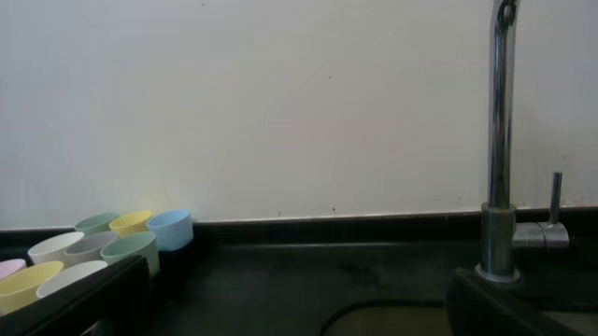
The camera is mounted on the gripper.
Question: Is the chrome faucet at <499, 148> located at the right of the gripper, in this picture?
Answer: yes

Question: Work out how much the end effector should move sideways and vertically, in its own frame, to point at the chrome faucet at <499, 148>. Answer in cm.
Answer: right 22.9 centimeters / down 6.8 centimeters

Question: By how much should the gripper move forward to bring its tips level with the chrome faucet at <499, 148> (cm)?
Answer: 25.8 centimeters

